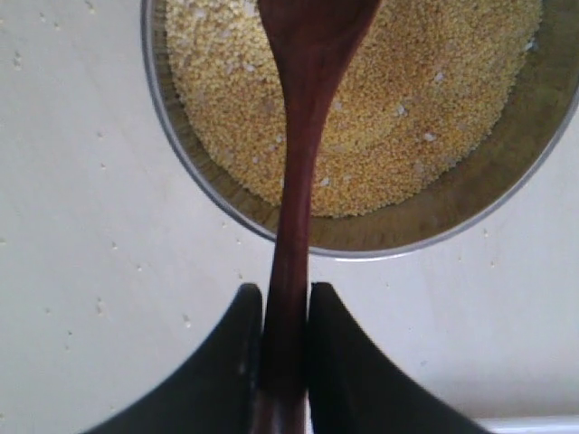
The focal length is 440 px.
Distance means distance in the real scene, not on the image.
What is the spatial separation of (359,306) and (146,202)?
0.121 meters

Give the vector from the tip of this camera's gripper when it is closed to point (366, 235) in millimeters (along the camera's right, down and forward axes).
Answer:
(29, -19, 36)

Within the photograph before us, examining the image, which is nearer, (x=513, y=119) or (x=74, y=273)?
(x=513, y=119)

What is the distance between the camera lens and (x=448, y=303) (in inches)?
9.67

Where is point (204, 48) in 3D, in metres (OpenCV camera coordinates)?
(-0.024, -0.044, 0.133)

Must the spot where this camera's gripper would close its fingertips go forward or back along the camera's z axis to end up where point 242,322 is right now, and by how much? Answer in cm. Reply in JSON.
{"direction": "back", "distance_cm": 2.6}

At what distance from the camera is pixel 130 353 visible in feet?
0.720

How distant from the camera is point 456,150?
166 millimetres

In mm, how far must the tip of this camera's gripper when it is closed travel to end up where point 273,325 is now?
21

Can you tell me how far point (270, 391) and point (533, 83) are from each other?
13.4 cm

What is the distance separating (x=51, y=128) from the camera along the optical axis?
0.178 meters

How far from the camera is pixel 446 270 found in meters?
0.238

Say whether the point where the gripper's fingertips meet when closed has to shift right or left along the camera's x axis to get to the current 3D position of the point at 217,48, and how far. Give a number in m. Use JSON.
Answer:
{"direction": "left", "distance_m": 0.020}

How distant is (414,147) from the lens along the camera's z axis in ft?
0.541

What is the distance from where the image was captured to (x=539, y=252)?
245 mm

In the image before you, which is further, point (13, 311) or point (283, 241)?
point (13, 311)

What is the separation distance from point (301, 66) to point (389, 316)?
0.170 meters

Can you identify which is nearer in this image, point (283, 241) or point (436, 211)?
point (283, 241)

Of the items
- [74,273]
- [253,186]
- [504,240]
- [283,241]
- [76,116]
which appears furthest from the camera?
[504,240]

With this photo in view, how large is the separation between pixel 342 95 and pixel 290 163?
5.4 cm

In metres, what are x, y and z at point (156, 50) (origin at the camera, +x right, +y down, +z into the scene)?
(-0.035, -0.040, 0.120)

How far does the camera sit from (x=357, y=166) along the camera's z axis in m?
0.164

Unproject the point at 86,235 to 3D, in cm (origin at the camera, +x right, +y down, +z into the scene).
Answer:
(-8.7, 1.7, 19.5)

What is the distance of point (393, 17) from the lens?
5.81 inches

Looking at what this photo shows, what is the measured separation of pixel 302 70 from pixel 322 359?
0.225 feet

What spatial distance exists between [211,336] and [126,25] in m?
0.132

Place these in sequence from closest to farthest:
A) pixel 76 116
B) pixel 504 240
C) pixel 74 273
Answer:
pixel 76 116, pixel 74 273, pixel 504 240
